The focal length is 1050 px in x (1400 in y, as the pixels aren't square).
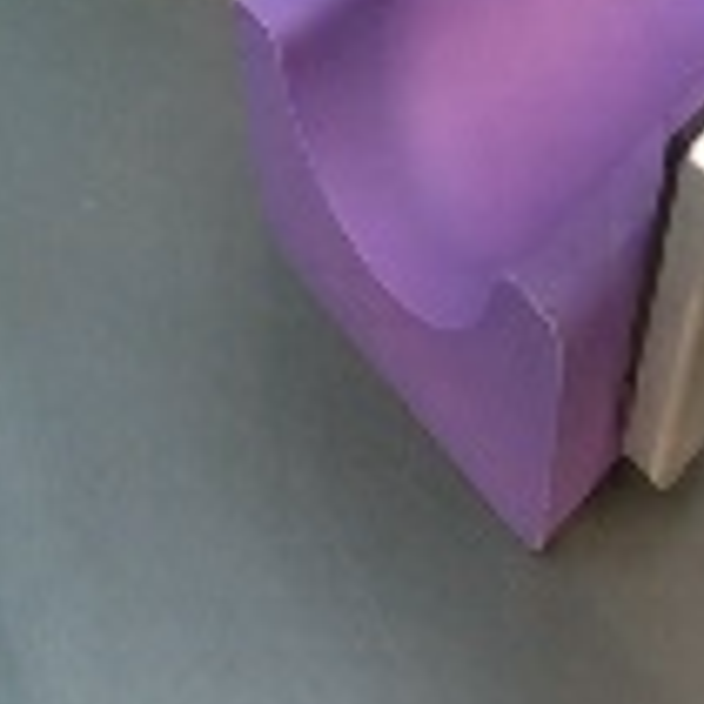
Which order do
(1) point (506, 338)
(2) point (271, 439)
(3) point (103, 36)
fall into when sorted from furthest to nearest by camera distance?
(3) point (103, 36)
(2) point (271, 439)
(1) point (506, 338)

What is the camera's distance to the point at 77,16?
19.1 centimetres

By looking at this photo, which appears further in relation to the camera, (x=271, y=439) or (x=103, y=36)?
(x=103, y=36)

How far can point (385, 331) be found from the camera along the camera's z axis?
15.1cm

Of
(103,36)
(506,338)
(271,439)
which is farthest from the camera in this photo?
(103,36)

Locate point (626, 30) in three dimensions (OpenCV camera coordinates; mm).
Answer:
(44, -39, 168)

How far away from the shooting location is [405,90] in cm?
15.6

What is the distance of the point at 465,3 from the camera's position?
0.523 ft

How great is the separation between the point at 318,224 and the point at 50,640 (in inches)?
2.26

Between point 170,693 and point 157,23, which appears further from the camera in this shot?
point 157,23

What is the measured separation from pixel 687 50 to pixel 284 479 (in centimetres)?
8.2

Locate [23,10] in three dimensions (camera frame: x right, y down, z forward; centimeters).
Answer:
(-5.8, -4.5, 19.3)

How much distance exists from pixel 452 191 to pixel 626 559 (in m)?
0.048

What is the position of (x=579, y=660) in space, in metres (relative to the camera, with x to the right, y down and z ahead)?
(0.029, 0.029, 0.128)

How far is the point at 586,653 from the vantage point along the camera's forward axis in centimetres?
12.9

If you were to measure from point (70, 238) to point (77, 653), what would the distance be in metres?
0.054

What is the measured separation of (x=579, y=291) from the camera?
0.118m

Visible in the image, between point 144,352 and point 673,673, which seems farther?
point 144,352

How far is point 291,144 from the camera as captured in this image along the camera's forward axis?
0.499 feet

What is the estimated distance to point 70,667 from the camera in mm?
133

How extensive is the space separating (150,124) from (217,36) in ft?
0.060

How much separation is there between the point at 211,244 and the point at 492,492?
55mm

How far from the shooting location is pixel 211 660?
0.432 ft
